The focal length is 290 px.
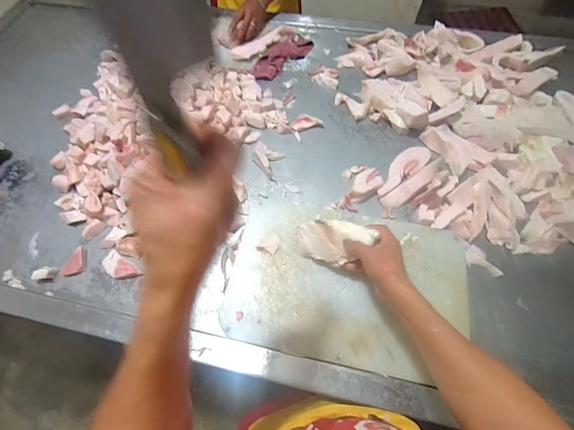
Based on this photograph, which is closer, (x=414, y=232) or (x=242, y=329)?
(x=242, y=329)

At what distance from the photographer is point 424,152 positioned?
688 millimetres

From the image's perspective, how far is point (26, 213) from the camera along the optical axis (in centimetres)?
69.5

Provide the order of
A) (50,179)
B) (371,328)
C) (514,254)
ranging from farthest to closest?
1. (50,179)
2. (514,254)
3. (371,328)

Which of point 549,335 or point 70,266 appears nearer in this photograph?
point 549,335

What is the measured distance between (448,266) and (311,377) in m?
0.338

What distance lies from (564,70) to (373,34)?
629 mm

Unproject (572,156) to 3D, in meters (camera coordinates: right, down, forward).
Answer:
(0.652, -0.133, 0.664)

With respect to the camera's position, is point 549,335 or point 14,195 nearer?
point 549,335

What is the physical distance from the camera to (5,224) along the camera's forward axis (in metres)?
0.682

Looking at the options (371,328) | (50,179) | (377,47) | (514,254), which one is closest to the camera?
(371,328)

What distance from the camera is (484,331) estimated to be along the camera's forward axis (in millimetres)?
541

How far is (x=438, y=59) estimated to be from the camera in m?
0.835

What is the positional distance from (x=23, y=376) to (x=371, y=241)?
5.005 ft

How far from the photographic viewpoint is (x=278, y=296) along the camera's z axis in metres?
0.562

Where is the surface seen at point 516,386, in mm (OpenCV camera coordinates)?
(243, 183, 309)

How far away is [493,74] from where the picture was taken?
30.25 inches

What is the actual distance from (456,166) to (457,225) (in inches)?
6.13

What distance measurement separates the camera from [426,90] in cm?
75.9

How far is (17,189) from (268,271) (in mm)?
663

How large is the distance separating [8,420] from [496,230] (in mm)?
1818

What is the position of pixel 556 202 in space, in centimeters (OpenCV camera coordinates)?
(57.2, -2.7, 61.8)

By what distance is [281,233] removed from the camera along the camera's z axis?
61.5cm
